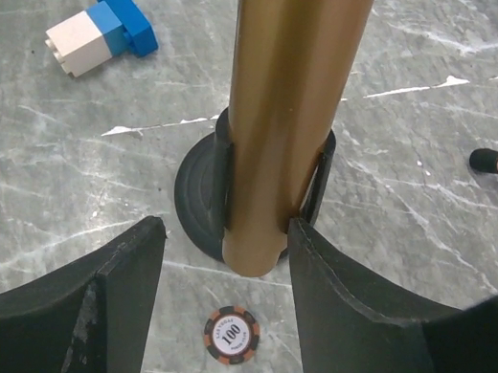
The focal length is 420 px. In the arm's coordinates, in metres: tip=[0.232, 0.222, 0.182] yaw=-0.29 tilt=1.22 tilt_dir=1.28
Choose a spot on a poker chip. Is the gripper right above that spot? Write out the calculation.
Poker chip: pixel (232, 326)
Spot straight below the gripper: (223, 237)
Gap right in the image ≈ 0.003 m
Gap up in the image ≈ -0.032 m
Image right, in the arm's axes = (cos(yaw), sin(yaw)) = (cos(-0.29), sin(-0.29)) = (0.958, -0.286)
Image up, in the arm's axes = (-sin(yaw), cos(yaw)) = (0.286, 0.958)
Move = gap right · image right + gap up · image up = 0.003 · (0.958, -0.286) + (-0.032) · (0.286, 0.958) = (-0.006, -0.032) m
Target = tip + move = (0.232, 0.222) + (-0.006, -0.032) = (0.226, 0.190) m
Length of the move = √((-0.006)² + (-0.032)²) = 0.033 m
Lined up (within 0.02 m)? 0.033 ≥ 0.02, so no
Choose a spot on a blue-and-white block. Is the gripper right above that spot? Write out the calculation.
Blue-and-white block: pixel (107, 30)
Spot straight below the gripper: (223, 237)
Gap right in the image ≈ -0.104 m
Gap up in the image ≈ 0.202 m
Image right, in the arm's axes = (cos(yaw), sin(yaw)) = (cos(-0.29), sin(-0.29)) = (0.958, -0.286)
Image up, in the arm's axes = (-sin(yaw), cos(yaw)) = (0.286, 0.958)
Move = gap right · image right + gap up · image up = -0.104 · (0.958, -0.286) + 0.202 · (0.286, 0.958) = (-0.042, 0.223) m
Target = tip + move = (0.232, 0.222) + (-0.042, 0.223) = (0.190, 0.445) m
Length of the move = √((-0.042)² + 0.223²) = 0.227 m
Lined up (within 0.02 m)? 0.227 ≥ 0.02, so no
